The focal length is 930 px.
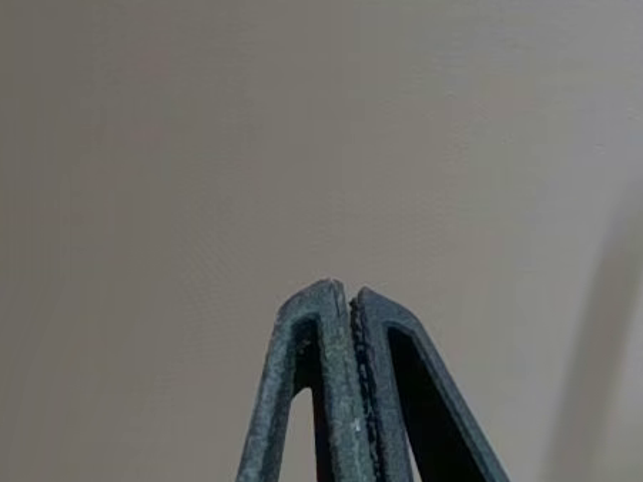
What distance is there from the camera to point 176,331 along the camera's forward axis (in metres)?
0.49

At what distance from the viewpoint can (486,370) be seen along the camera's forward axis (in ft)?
1.76

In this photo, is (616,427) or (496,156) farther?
(616,427)

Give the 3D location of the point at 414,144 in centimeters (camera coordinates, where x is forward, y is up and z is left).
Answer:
(45.5, 4.4, -4.2)

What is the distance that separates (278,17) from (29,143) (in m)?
0.13

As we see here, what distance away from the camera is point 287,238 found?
0.47m

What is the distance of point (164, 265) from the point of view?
474mm

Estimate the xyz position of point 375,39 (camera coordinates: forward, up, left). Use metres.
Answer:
(0.425, 0.087, -0.022)

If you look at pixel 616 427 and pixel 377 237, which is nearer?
pixel 377 237

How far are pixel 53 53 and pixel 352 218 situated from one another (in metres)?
0.16

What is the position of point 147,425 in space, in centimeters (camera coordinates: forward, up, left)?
(52.9, -10.7, 10.2)

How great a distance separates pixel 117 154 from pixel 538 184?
205 millimetres

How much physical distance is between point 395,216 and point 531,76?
0.298ft

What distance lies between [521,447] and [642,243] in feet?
0.49

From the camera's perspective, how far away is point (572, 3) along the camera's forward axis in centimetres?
42.8

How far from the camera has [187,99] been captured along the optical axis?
0.43m

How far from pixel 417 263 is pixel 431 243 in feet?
0.04

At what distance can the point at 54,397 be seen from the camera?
50.9 centimetres

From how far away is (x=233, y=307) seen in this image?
0.49m

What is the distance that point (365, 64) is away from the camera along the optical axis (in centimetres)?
43.1
